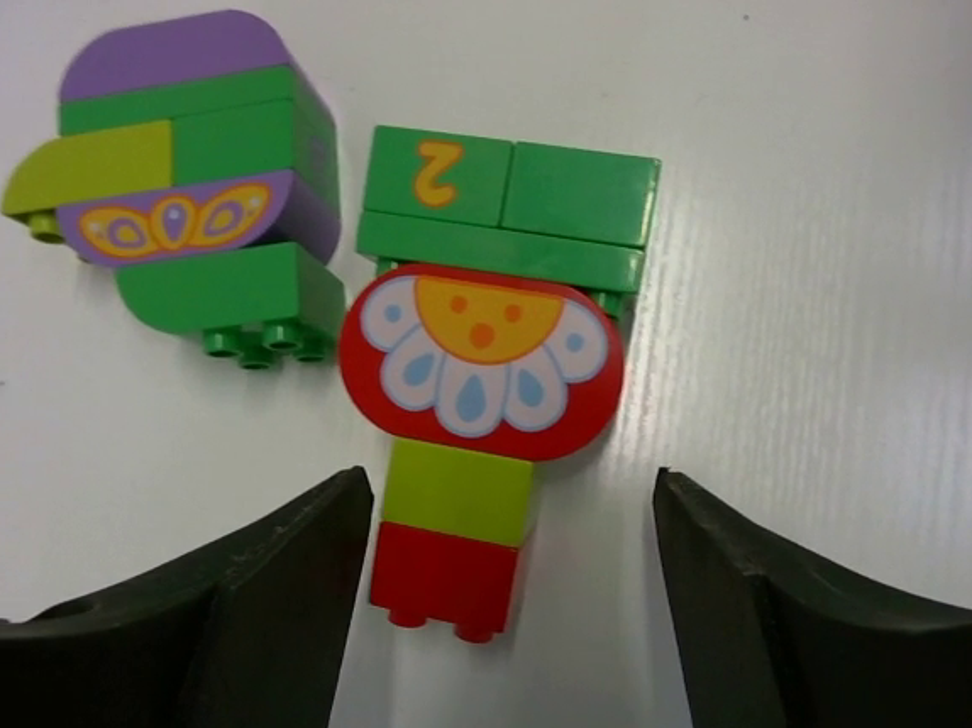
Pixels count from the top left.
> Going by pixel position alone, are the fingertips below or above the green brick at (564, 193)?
Below.
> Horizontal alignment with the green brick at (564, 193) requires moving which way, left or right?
Right.
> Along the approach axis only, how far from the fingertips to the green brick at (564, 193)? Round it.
0.04 m.
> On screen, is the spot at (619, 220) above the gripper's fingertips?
Yes.
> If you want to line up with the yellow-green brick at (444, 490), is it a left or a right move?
Left.
